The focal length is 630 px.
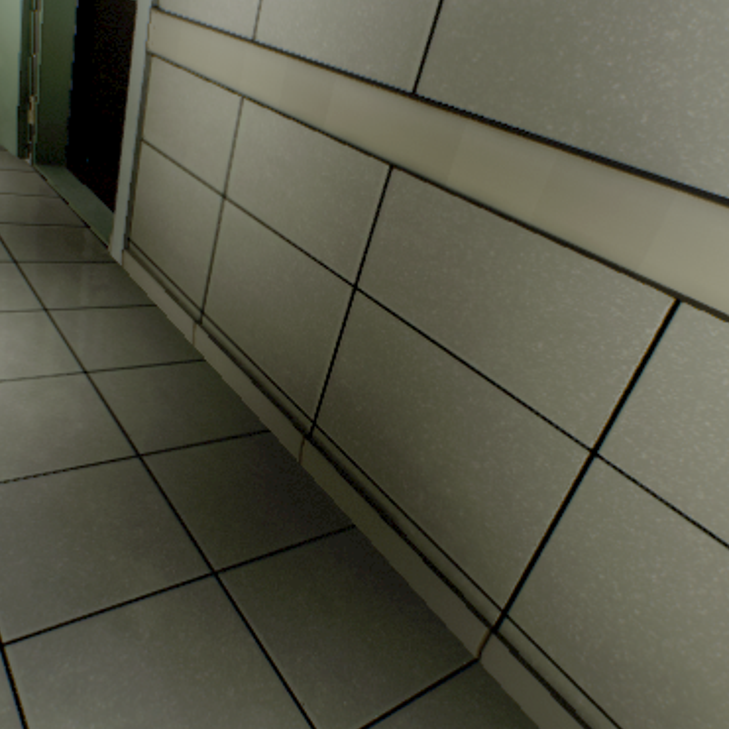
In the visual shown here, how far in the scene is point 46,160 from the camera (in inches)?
162

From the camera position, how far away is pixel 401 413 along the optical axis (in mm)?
1756

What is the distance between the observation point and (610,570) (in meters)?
1.36

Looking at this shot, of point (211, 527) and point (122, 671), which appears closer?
point (122, 671)

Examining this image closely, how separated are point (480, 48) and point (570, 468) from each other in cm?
97

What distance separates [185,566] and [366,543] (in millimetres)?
540

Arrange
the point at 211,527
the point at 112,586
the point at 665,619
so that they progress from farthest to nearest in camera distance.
the point at 211,527 → the point at 112,586 → the point at 665,619

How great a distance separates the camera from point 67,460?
178cm

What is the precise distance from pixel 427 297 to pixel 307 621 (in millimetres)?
868

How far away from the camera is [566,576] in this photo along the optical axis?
4.69 feet

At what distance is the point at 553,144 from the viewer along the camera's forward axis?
1291mm

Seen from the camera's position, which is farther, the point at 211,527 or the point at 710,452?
the point at 211,527

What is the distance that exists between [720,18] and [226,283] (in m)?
1.73

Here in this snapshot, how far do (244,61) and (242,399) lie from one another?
1178 mm

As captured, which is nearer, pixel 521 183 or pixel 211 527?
pixel 521 183

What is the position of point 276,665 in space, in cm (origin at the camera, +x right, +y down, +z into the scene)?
(-21, 68, 142)

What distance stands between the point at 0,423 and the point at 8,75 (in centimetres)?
325

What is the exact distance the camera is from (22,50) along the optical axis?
3.79 m

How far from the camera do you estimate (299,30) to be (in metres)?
1.92

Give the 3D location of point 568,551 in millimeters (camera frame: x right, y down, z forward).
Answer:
(440, 407, 1421)

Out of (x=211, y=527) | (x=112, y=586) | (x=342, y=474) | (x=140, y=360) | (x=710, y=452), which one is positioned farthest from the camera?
(x=140, y=360)

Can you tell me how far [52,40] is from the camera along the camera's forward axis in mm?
3797

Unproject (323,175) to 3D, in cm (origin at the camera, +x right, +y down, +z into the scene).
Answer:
(-13, -57, 190)
